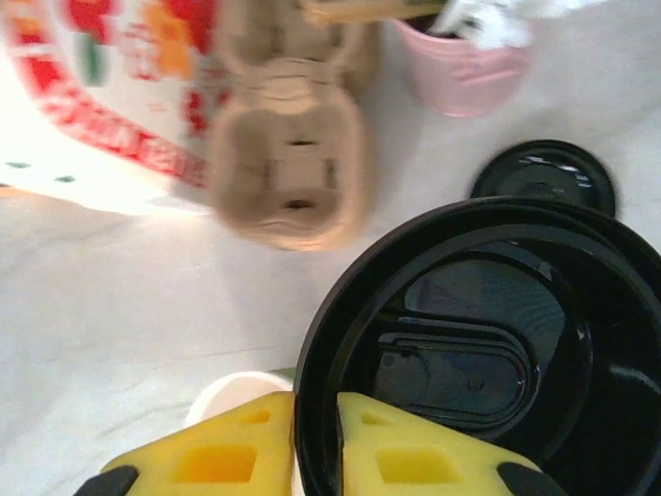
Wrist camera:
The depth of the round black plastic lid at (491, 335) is 12.1 cm.
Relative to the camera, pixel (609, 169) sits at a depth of 33.3 cm.
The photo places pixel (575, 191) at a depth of 30.9 cm.
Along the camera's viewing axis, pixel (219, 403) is 28.0 cm out.
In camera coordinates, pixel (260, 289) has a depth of 39.3 cm.
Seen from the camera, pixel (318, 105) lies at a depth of 30.3 cm.
